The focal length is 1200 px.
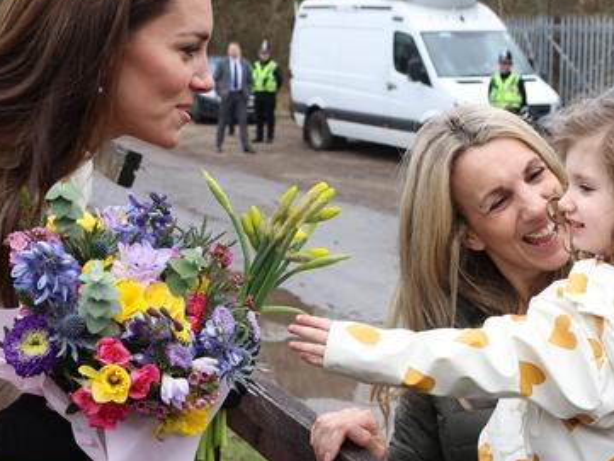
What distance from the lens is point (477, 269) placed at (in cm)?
249

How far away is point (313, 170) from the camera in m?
16.8

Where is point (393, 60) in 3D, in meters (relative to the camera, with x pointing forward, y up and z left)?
(16.85, 2.36, -1.20)

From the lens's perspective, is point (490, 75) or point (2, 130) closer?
point (2, 130)

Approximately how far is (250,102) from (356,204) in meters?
7.74

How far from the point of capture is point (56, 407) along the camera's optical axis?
159 centimetres

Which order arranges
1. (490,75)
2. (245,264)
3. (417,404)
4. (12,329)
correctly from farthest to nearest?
(490,75) > (417,404) > (245,264) > (12,329)

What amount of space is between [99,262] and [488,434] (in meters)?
0.85

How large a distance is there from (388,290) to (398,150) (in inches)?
355

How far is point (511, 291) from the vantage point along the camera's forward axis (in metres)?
2.47

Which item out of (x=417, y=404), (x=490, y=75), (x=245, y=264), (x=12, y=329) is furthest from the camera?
(x=490, y=75)

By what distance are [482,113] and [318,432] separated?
922 millimetres

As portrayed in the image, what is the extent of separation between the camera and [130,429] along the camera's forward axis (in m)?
1.59

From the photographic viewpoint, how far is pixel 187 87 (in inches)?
71.4

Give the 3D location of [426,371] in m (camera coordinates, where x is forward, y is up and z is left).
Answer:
(1.77, -0.21, -0.17)

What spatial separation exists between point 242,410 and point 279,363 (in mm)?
4991

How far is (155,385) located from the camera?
1.54m

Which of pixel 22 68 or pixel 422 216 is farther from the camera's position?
pixel 422 216

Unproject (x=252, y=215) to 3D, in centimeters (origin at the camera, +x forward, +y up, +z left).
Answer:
(185, 2, 8)

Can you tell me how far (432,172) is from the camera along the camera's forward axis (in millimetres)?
2448

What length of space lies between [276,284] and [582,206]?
19.6 inches

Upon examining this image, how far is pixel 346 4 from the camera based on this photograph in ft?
59.3

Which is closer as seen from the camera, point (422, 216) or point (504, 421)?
point (504, 421)
